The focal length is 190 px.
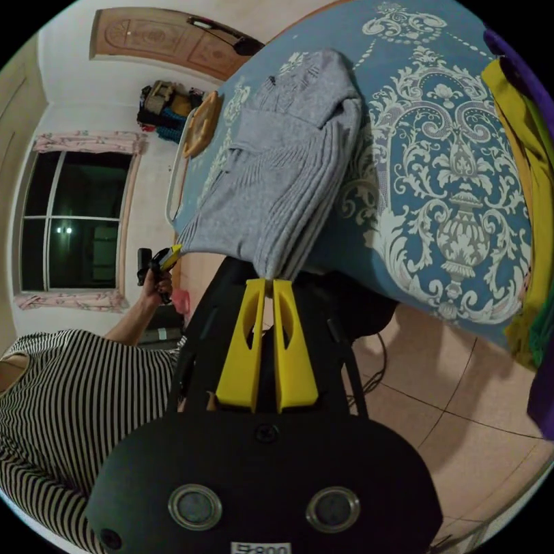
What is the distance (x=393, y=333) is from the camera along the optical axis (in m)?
0.667

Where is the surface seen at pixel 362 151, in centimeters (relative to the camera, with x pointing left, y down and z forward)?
(-14.4, -20.9, 26.4)

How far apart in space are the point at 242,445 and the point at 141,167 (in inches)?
141.94

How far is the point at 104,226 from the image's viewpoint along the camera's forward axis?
7.492 ft

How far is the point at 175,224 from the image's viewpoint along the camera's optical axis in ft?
3.649

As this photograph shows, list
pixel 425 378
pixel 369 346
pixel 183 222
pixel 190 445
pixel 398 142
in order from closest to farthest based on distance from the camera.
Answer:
1. pixel 190 445
2. pixel 398 142
3. pixel 425 378
4. pixel 369 346
5. pixel 183 222

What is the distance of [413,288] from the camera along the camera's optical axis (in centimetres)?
21.3

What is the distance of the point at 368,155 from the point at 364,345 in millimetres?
743

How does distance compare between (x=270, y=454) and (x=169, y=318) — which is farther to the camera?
(x=169, y=318)

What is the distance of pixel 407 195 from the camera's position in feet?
0.705

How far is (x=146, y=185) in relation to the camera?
242.1 cm

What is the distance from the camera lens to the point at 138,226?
97.46 inches

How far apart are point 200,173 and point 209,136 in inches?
7.98

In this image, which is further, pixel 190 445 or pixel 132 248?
pixel 132 248

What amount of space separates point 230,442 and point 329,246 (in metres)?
0.306

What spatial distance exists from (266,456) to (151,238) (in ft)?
11.017

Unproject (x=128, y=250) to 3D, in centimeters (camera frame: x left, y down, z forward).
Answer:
(232.5, -45.6, 243.9)

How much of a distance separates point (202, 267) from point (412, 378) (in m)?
2.308

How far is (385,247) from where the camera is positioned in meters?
0.237

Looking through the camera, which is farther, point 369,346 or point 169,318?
point 169,318

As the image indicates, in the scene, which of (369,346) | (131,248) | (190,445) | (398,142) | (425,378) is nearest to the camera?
(190,445)

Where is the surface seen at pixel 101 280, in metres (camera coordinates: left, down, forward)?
(2.926, 0.009, 2.372)

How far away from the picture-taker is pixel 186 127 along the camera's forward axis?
97.7cm
